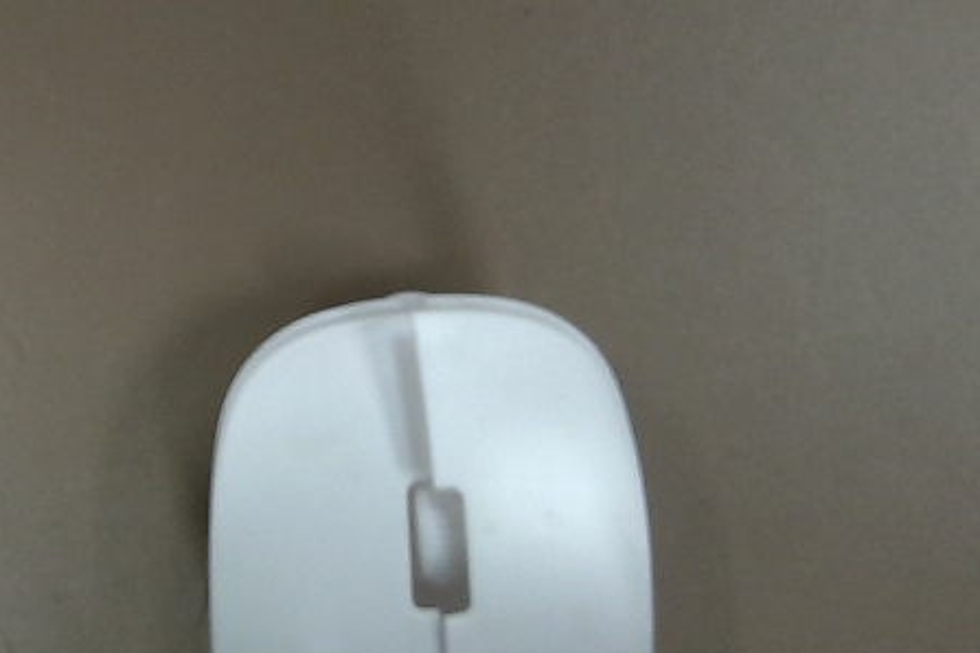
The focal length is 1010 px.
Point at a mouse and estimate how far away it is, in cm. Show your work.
Position in the image: (428, 548)
Endpoints: (211, 585), (650, 585)
Size in pixels = 650 - 211 = 439 px
Physical size ~ 5.7 cm
Distance from the camera = focal length * physical size / size in pixels = 1010 * 5.7 / 439 = 13.1 cm
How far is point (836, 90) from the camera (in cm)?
14.1
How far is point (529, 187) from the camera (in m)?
0.141
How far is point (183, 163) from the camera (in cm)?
13.6
